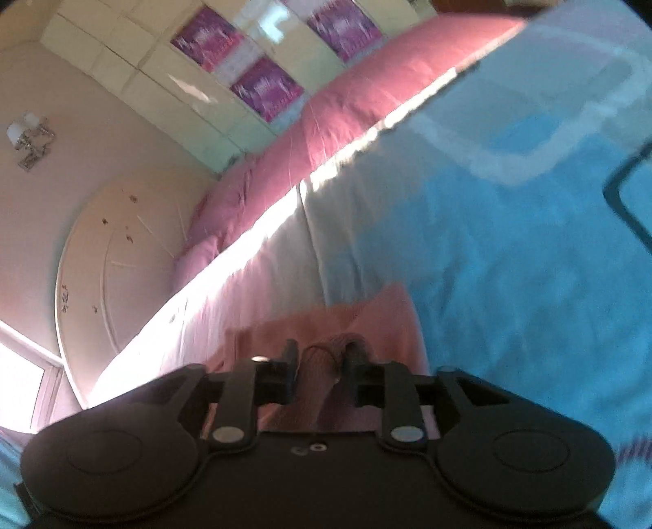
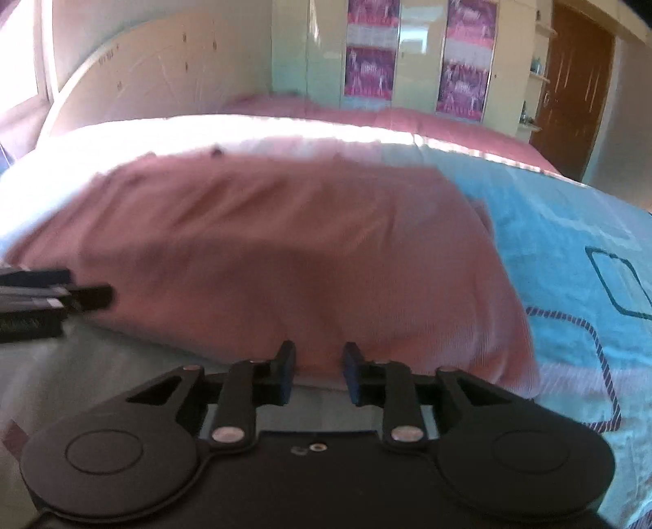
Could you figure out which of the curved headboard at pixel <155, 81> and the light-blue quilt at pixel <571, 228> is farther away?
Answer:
curved headboard
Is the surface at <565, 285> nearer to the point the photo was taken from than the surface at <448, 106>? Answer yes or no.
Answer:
yes
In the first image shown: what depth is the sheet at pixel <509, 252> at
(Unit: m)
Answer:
0.144
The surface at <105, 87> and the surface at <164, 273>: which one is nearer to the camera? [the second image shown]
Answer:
surface at <164, 273>
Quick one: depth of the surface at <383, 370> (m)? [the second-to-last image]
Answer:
0.095
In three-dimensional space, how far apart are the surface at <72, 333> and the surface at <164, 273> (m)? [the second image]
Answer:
0.087
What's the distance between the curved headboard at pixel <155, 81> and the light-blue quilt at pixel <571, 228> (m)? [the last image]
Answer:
1.442
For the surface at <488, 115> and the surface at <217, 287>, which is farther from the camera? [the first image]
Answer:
surface at <217, 287>
